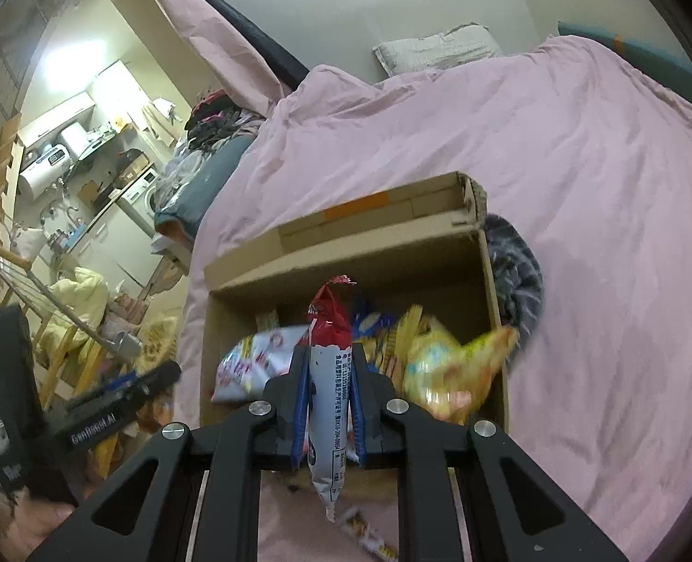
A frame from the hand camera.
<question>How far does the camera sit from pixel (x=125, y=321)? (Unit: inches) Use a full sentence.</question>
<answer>The estimated depth of pixel (x=125, y=321) from the camera is 68.2 in.</answer>
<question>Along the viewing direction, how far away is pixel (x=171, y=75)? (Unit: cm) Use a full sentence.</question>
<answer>From the viewpoint of this photo, pixel (x=171, y=75) is 113.7 cm away.</answer>
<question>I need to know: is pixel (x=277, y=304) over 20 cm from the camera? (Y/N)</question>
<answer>Y</answer>
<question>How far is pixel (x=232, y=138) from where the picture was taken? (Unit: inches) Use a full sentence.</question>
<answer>Seen from the camera, pixel (x=232, y=138) lies at a depth of 30.5 in.</answer>
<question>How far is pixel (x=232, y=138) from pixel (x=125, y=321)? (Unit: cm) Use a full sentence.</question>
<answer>The Euclidean distance from pixel (x=232, y=138) to pixel (x=125, y=321) measures 182.9 cm.</answer>
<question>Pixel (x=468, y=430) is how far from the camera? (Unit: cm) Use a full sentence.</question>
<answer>Relative to the camera, pixel (x=468, y=430) sits at a depth of 6.7 cm.</answer>
